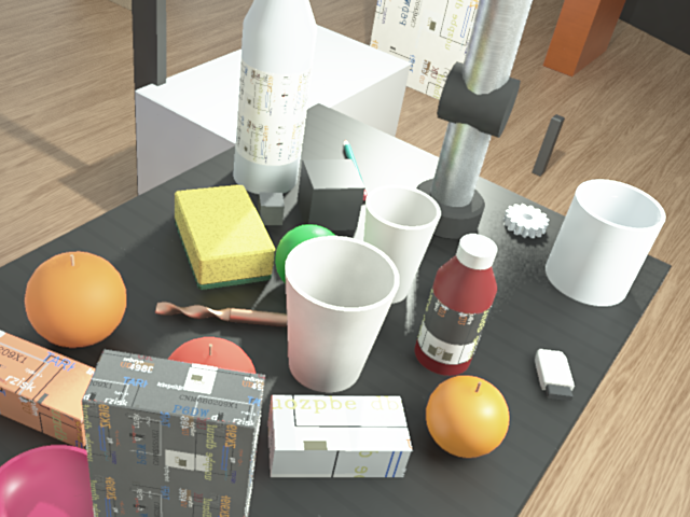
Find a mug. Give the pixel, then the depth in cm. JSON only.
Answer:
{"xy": [602, 247], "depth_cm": 74.1}

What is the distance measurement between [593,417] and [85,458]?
157.6cm

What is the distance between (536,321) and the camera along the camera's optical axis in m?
0.750

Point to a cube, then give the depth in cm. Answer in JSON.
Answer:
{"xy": [330, 194], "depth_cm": 78.3}

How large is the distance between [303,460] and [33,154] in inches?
84.29

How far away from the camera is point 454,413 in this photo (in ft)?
1.880

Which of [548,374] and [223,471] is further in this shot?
[548,374]

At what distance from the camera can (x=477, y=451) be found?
578 millimetres

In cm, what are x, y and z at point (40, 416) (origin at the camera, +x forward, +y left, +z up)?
(54.7, 22.8, -11.8)

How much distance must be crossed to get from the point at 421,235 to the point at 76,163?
6.472 ft

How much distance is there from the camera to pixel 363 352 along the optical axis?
0.612 meters

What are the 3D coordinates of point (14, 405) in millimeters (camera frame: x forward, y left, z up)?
(551, 250, -111)

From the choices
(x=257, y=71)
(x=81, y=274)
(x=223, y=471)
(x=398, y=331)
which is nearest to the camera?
(x=223, y=471)

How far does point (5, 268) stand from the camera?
693 millimetres

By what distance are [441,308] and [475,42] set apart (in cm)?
26.4

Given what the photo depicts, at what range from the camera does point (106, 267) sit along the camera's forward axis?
2.013 ft

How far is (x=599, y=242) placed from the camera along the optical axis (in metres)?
0.740

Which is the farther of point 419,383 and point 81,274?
point 419,383

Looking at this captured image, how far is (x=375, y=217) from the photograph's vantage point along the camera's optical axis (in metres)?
0.674
